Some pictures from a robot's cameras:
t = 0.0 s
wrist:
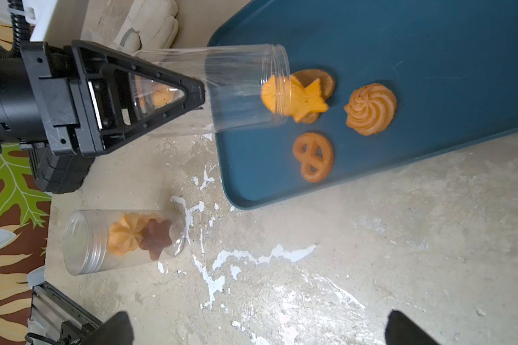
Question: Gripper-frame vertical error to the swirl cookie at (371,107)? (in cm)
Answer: 4.3 centimetres up.

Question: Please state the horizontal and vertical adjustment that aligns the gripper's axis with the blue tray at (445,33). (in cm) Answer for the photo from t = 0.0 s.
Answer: 14.6 centimetres right, then 9.5 centimetres up.

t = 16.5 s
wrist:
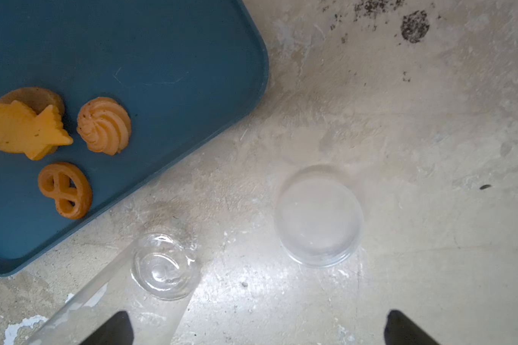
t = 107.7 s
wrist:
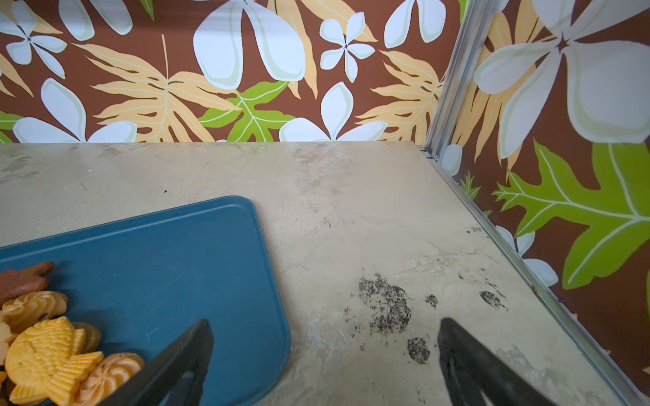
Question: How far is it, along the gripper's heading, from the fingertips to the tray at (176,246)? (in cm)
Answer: About 14.4 centimetres.

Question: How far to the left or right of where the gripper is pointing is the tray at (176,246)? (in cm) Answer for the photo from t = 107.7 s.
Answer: 16.6 centimetres left.

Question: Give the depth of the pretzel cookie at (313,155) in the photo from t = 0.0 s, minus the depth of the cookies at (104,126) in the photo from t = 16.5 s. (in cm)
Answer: 5.9 centimetres.

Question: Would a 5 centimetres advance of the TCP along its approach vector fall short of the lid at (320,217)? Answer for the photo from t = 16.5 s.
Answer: Yes.

